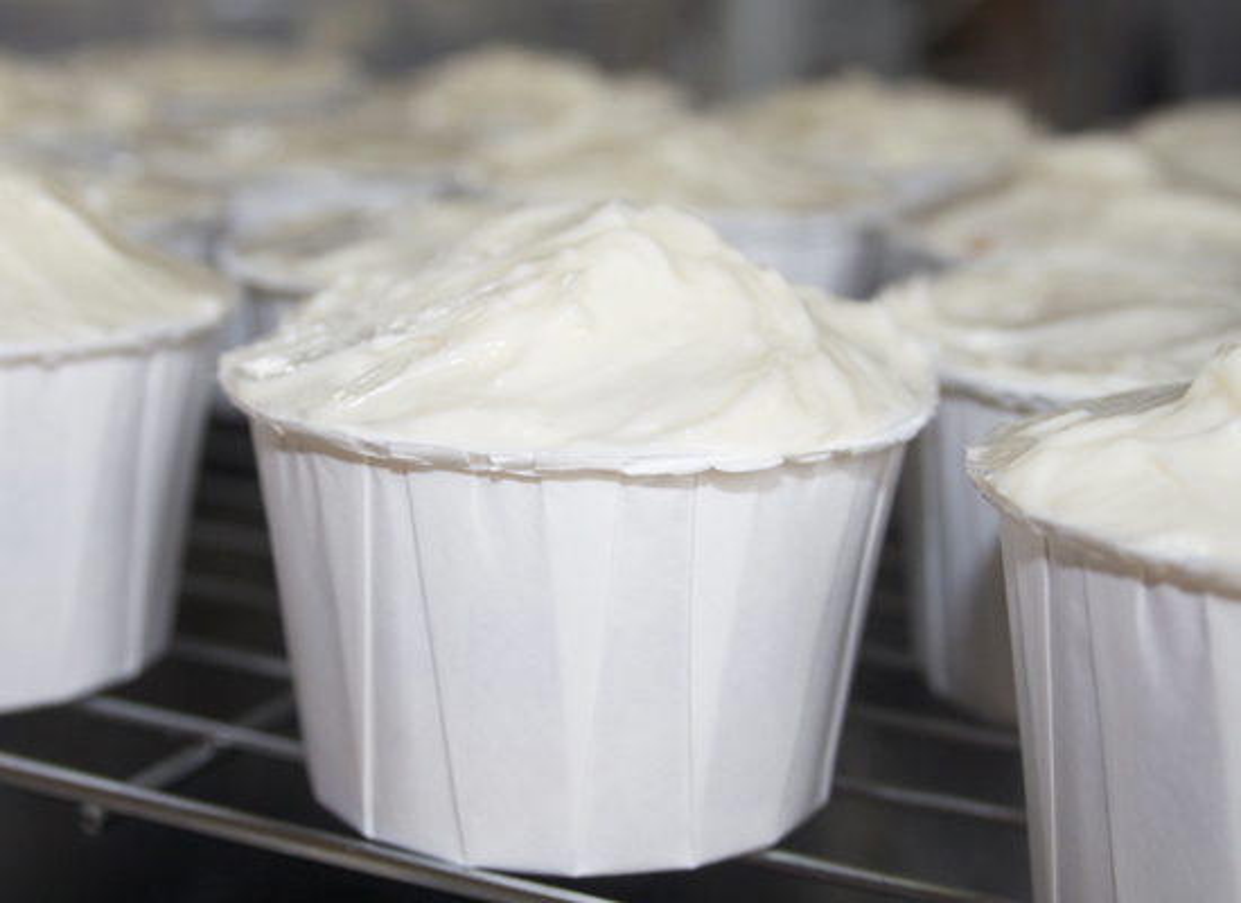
So how far is the spot at pixel x=781, y=716 from the frosted cupcake seen at x=581, y=536?
1) 1.9 cm
2) 3.2 cm
2)
What distance is the frosted cupcake seen at x=581, y=536 from the camera at?
1) 21.0 cm
2) 12.4 cm
1)
Say the depth of the spot at pixel x=824, y=626.
1) 41.8 cm
2) 22.7 cm
2)
Need depth of the spot at pixel x=612, y=606 from the camera.
1) 21.3 cm
2) 38.6 cm
3) 69.9 cm
4) 11.7 cm
1)
I want to know how far the spot at pixel x=612, y=606 is from the spot at pixel x=565, y=486.
1.4 cm.
What depth does the camera see the spot at pixel x=565, y=486 at?
1) 33.2 cm
2) 20.7 cm
2)
Check whether the distance from the camera to the spot at pixel x=781, y=716 is below 10 cm.
1) No
2) Yes
1)
